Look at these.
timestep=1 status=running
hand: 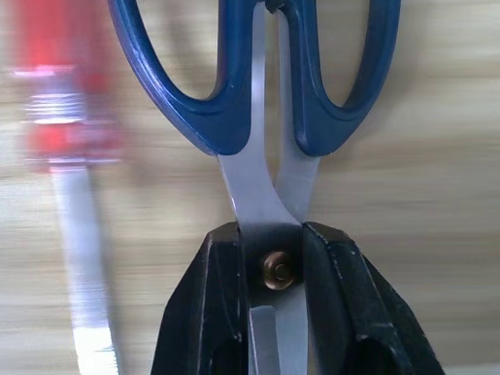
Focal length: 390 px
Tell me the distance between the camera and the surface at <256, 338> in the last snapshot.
9.6 cm or so.
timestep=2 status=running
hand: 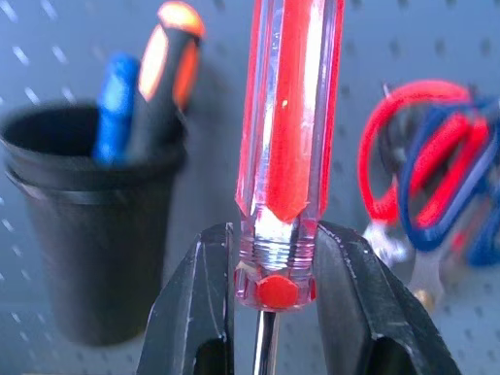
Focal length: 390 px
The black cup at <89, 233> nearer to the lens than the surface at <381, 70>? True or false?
True.
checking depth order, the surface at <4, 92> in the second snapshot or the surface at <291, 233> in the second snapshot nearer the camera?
The surface at <291, 233> in the second snapshot.
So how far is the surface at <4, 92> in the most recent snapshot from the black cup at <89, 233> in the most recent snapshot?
~13.9 cm
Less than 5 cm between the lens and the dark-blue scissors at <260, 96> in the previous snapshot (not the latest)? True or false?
False.
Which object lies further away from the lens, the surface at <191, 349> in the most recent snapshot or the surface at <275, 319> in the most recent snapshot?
It's the surface at <275, 319> in the most recent snapshot.
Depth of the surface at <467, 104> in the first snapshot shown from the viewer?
About 11.6 cm from the camera.
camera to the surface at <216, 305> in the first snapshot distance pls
Depth: 6.8 cm.
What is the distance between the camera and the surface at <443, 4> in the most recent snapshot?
About 20.2 cm.
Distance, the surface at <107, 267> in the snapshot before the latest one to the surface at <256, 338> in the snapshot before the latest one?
My estimate is 4.9 cm.
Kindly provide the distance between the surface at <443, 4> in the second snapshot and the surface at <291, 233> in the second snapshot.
Just about 17.2 cm.
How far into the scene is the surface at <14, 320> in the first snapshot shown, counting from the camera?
The surface at <14, 320> in the first snapshot shown sits about 11.3 cm away.
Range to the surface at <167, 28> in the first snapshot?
11.1 cm or so.
